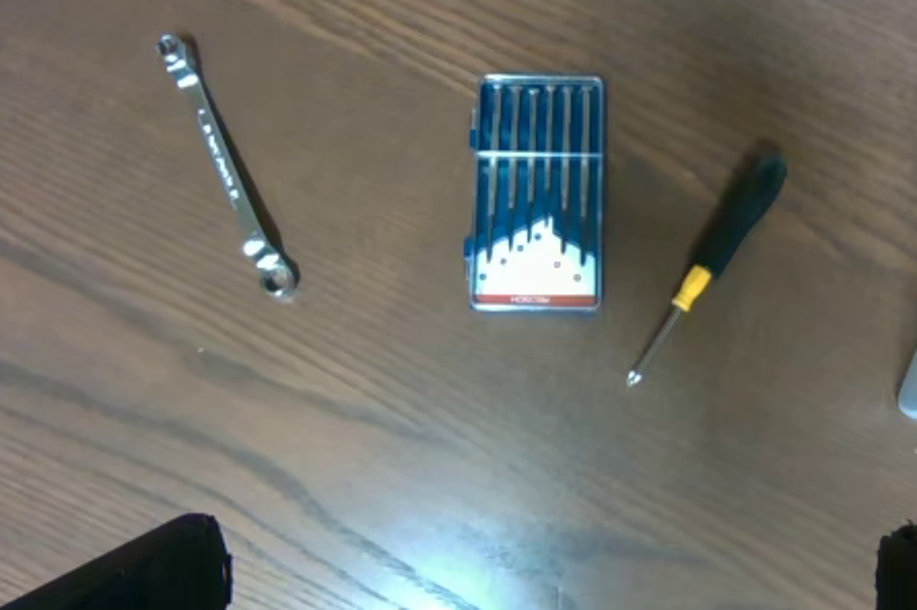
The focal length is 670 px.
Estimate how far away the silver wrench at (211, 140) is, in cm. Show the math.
True size ≈ 17.1 cm
Edges: (163, 38), (287, 299)
Size in the image = √((287 - 163)² + (299 - 38)²) = 289 px
Depth = focal length × true size / size in the image = 670 × 17.1 / 289 = 39.6 cm
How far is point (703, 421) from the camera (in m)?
0.36
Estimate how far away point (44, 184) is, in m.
0.38
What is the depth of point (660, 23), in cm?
39.2
